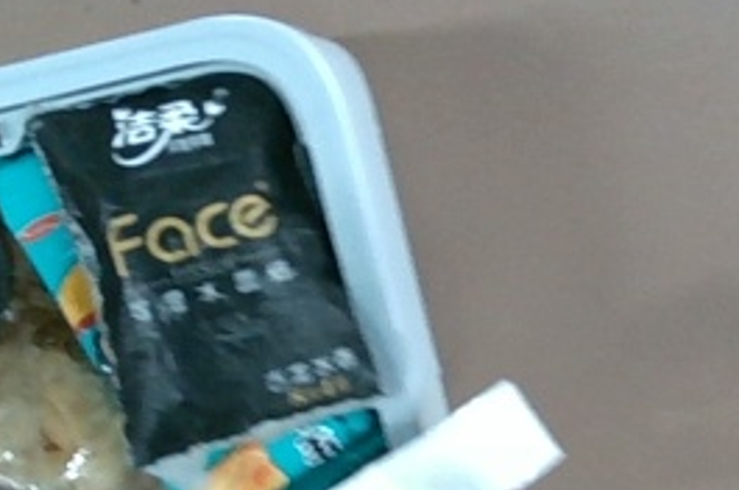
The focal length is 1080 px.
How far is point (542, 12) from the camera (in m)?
0.321
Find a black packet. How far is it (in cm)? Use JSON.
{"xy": [182, 179], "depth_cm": 20.2}
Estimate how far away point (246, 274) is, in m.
0.204
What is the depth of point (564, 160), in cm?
33.2
